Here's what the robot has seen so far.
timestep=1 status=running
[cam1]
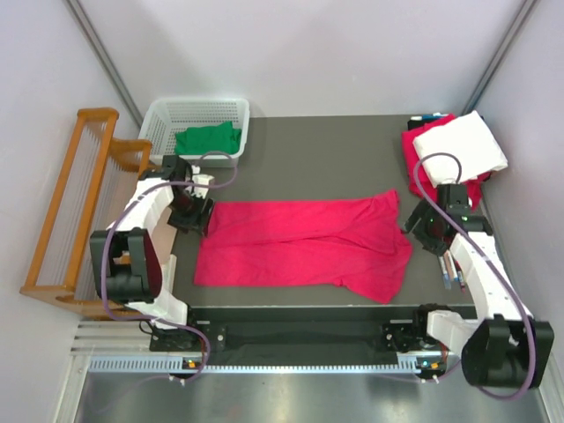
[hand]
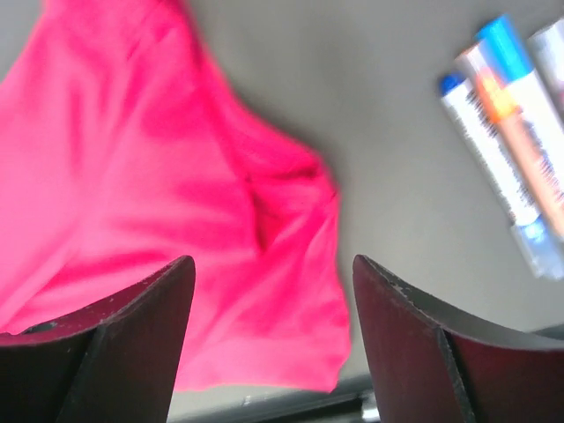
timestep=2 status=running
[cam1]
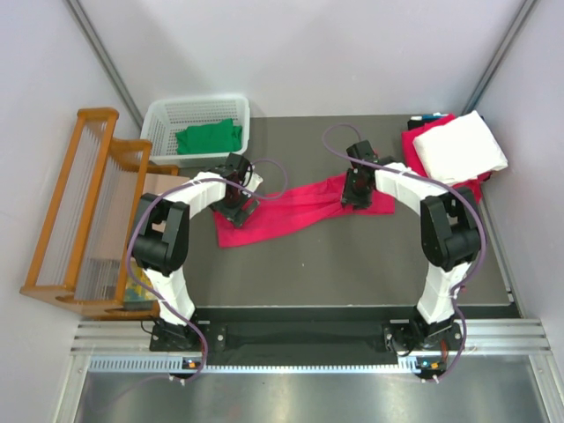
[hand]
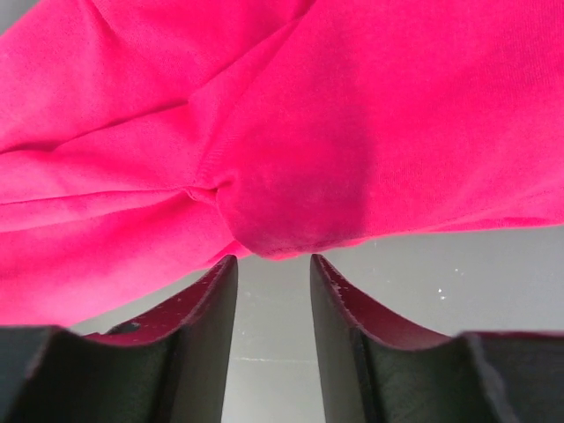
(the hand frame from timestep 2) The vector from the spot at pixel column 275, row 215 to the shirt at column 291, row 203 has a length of 0.008 metres.
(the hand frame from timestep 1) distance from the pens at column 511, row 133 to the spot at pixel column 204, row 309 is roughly 0.241 metres
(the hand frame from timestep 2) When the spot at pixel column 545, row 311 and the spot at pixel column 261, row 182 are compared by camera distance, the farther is the spot at pixel column 545, row 311.
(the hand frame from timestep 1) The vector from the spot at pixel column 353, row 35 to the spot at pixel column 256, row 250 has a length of 0.147 metres.
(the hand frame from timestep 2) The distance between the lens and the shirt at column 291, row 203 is 0.129 metres.
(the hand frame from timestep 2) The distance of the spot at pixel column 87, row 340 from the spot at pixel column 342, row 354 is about 0.055 metres.
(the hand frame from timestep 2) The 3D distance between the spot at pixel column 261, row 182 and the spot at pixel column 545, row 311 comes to 0.160 metres.
